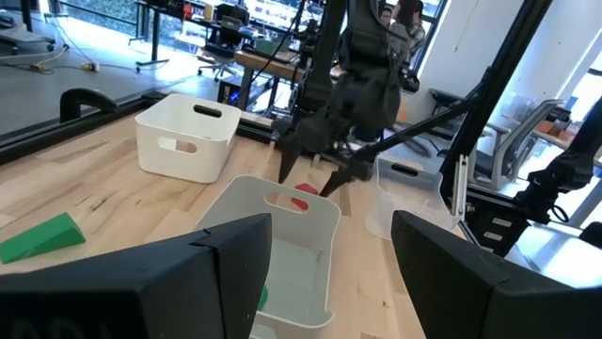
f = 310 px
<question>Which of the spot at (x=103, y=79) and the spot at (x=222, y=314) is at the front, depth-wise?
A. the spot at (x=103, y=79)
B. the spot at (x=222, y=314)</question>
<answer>B.</answer>
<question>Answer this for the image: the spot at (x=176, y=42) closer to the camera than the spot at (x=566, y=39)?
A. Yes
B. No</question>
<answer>B.</answer>
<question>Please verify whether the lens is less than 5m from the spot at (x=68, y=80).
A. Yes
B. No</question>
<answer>A.</answer>
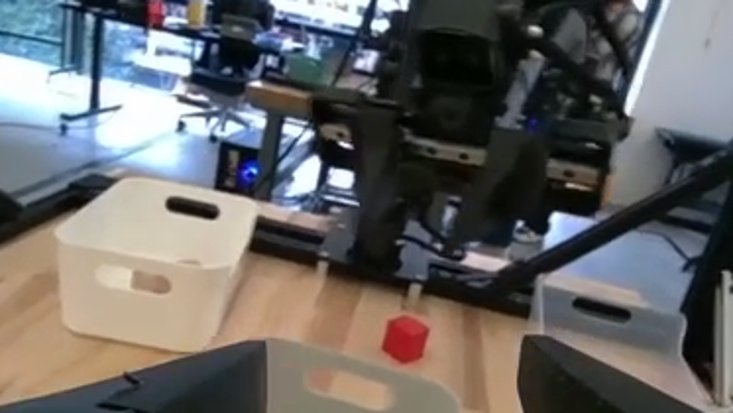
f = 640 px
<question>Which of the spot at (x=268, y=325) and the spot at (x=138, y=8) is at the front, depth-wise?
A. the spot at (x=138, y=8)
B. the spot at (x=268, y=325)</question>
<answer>B.</answer>
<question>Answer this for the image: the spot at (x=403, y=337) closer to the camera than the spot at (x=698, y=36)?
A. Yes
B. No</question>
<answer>A.</answer>
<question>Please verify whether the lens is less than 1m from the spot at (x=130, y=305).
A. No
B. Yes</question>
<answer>B.</answer>
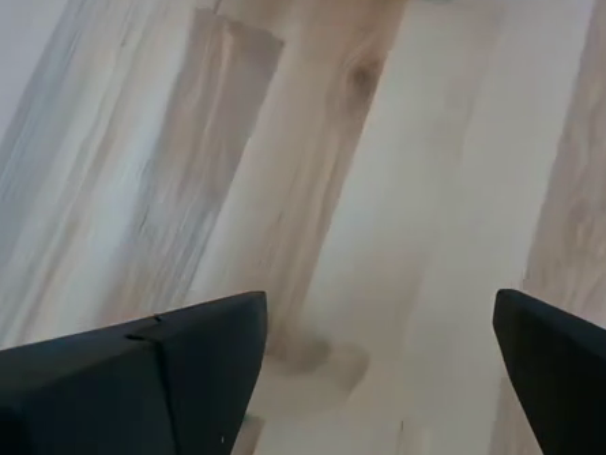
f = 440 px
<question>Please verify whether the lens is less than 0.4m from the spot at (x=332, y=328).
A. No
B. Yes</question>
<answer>B.</answer>
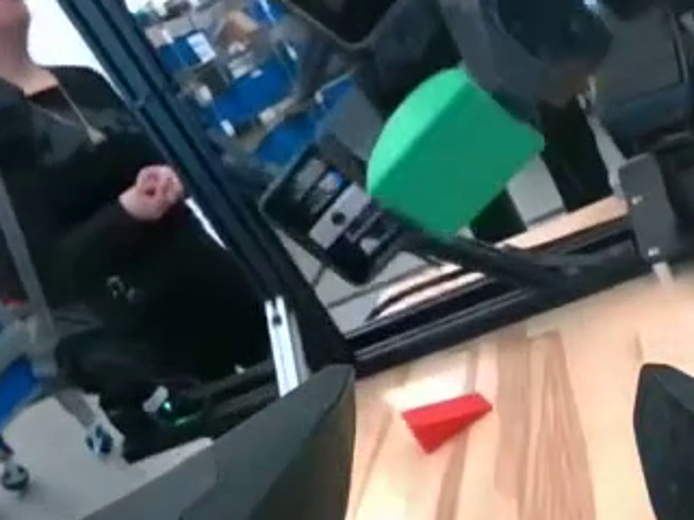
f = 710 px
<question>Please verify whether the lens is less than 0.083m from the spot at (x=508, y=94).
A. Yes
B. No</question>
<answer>B.</answer>
